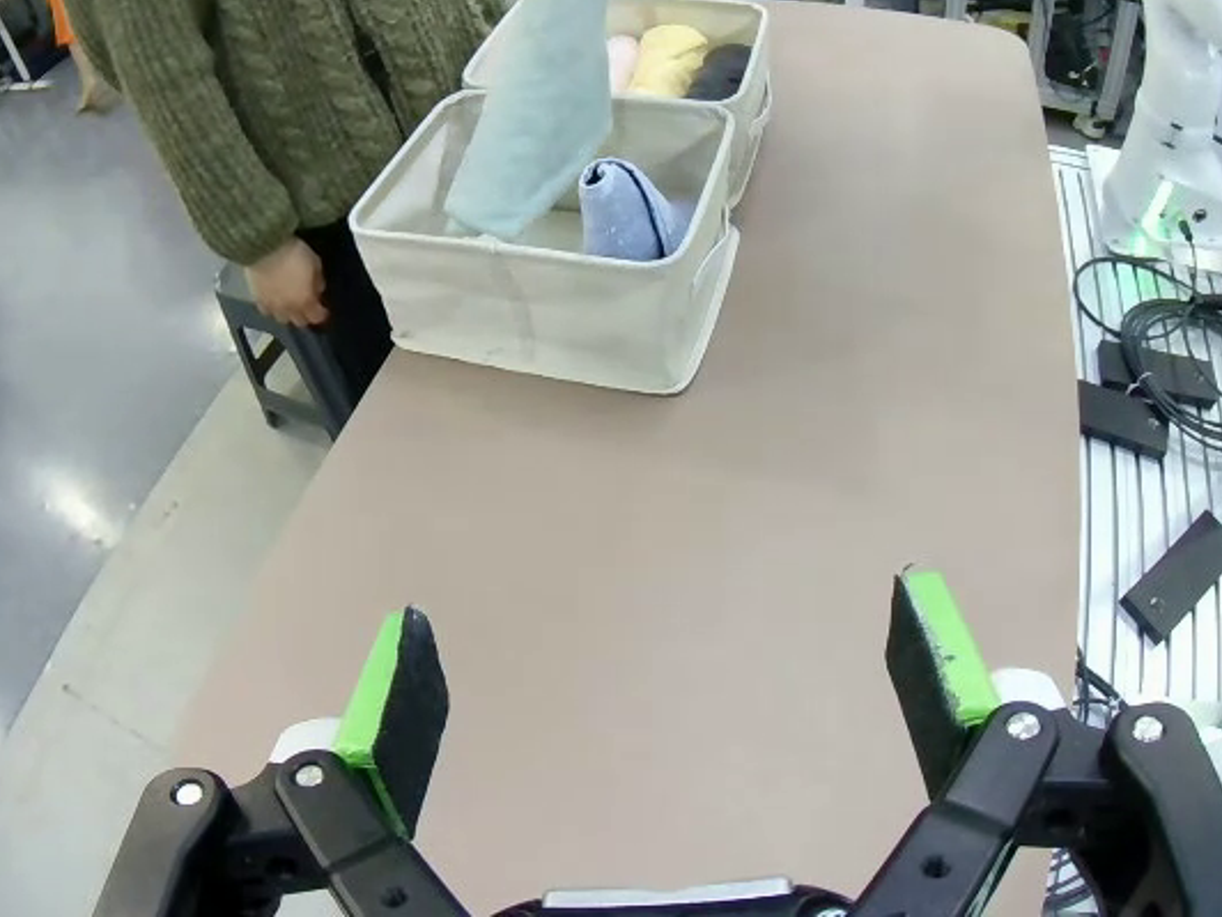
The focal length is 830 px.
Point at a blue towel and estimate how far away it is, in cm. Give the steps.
Location: (632, 226)
Edges: (629, 258), (639, 171)
Span in the image = sqrt((639 - 629)**2 + (258 - 171)**2) = 88 px
Real span ~ 6.4 cm
Distance from the camera = focal length * real span / span in the image = 830 * 6.4 / 88 = 60.4 cm
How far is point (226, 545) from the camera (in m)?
1.652
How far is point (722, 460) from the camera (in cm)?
62.0
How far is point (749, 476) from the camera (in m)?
0.607
